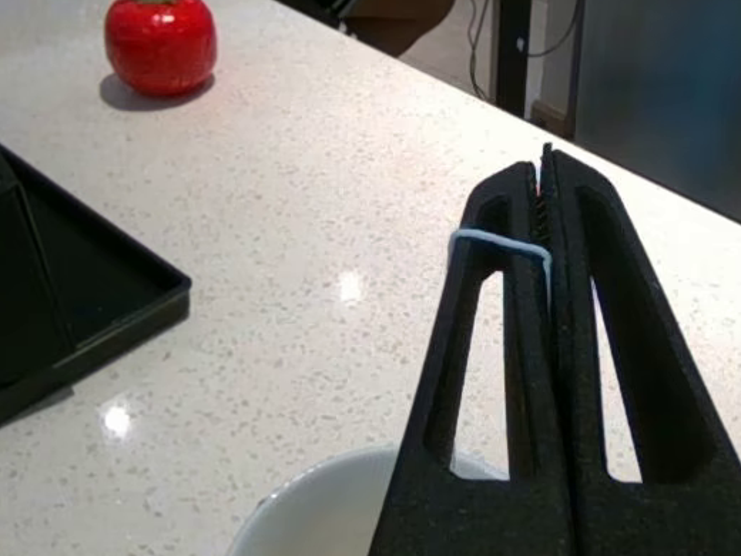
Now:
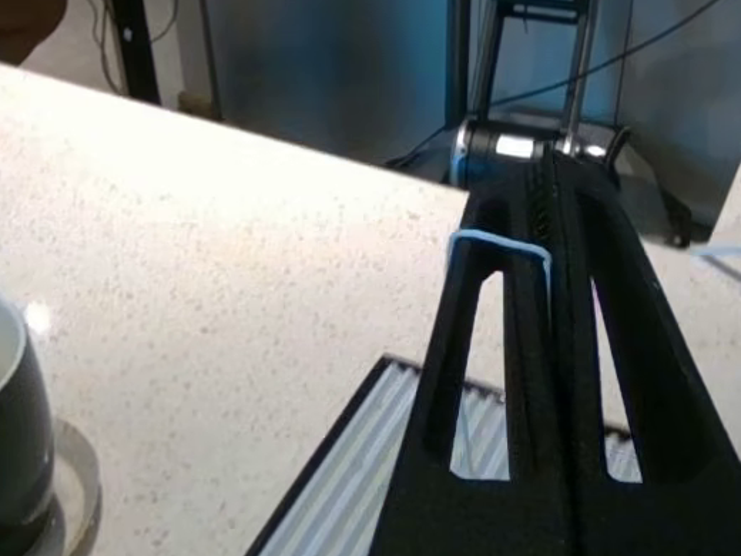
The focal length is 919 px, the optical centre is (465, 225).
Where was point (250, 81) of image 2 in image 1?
[615, 104]
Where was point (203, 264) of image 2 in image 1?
hidden
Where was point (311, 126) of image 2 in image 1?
[667, 160]
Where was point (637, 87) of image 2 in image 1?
out of view
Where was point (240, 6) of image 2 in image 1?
[619, 24]
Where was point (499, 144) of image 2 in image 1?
out of view
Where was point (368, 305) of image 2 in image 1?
out of view
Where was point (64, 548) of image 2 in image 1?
out of view
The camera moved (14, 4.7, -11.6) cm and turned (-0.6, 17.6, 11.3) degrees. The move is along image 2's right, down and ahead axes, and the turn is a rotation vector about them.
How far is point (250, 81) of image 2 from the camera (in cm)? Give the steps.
In image 1: (615, 104)
Lens distortion: small
Corrected for the turn = (615, 104) rotated by (0.6, -17.6, -11.3) degrees = (304, 95)
Disparity in x = 304 − 250 = 54 px
Pixels from centre = 304 − 465 = -161 px
Depth = (focal length × move right − pixels from centre × move ahead) ÷ disparity = (919 × 14 − (-161) × (-11.6)) ÷ 54 = (12866 − 1867.6) ÷ 54 = 10998.4 ÷ 54 = 203.7 cm
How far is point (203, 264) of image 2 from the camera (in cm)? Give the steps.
In image 1: hidden, so can't triangulate
Estimated depth ≈ 54.0 cm
